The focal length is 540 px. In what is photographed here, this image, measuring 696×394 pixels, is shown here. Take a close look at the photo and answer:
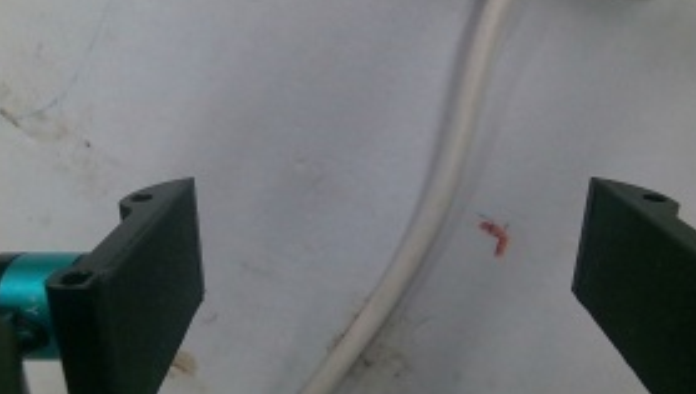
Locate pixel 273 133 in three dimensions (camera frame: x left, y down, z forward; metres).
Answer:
(0.025, -0.021, 0.178)

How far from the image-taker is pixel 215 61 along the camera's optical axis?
182 millimetres

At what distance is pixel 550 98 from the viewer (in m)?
0.166

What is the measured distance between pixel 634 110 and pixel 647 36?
0.074ft

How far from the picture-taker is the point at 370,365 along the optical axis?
170 millimetres

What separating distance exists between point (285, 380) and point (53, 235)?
96mm

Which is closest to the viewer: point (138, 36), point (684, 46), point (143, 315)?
point (143, 315)

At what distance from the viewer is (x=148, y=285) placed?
0.085 m

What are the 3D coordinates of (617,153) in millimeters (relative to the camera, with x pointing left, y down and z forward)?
(-80, -13, 162)

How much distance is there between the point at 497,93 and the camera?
16.8cm

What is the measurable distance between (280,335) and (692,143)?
13.8 centimetres

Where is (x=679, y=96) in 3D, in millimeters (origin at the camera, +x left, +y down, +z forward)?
(-98, -30, 160)

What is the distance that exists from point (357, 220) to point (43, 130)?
0.117m

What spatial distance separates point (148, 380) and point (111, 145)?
12.4 centimetres

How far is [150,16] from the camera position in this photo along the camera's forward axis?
0.612 feet

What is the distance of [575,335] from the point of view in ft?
0.530

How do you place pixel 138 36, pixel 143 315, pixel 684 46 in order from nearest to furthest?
pixel 143 315 → pixel 684 46 → pixel 138 36

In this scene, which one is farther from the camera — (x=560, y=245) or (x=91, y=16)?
(x=91, y=16)

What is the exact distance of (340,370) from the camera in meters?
0.169

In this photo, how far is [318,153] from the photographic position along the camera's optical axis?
0.576 feet

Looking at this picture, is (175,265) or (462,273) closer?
(175,265)

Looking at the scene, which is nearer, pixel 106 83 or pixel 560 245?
pixel 560 245
